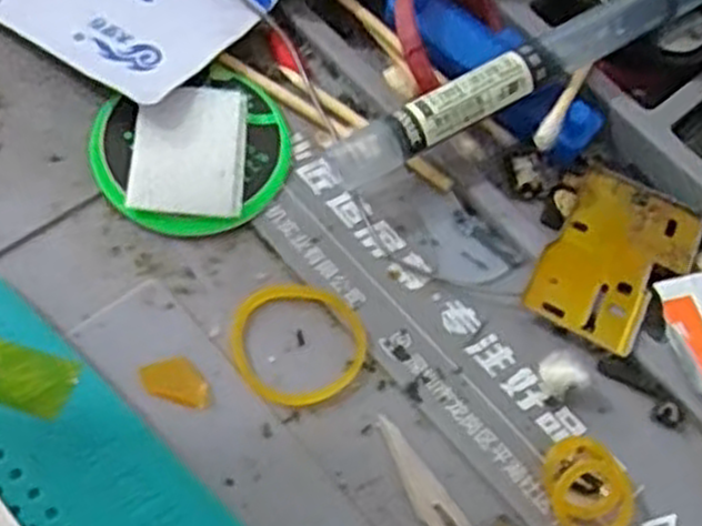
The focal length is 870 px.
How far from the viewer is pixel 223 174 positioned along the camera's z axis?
16.5 cm

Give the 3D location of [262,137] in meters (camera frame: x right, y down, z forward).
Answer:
(-0.017, -0.025, 0.173)

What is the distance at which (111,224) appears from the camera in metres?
0.16

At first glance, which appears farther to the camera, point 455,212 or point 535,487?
point 455,212

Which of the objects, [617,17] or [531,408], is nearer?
[531,408]

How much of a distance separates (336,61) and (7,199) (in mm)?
71

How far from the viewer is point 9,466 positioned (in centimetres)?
13.5

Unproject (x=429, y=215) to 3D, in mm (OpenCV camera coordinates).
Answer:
(15, -9, 171)

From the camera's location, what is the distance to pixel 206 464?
14.3cm

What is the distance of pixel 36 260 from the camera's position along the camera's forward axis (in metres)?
0.16

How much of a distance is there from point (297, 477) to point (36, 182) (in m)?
0.07

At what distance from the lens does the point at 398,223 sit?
17.0cm

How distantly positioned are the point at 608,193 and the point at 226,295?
79 millimetres

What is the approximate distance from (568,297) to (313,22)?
79mm

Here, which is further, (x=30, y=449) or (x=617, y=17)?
(x=617, y=17)

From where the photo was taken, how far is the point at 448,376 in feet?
0.51

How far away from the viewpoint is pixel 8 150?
166 mm

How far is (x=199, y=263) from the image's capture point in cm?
16.2

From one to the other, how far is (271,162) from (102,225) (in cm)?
3.4

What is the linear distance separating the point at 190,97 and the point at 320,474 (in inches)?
2.99

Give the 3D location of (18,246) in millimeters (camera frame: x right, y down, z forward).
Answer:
(-60, -3, 158)
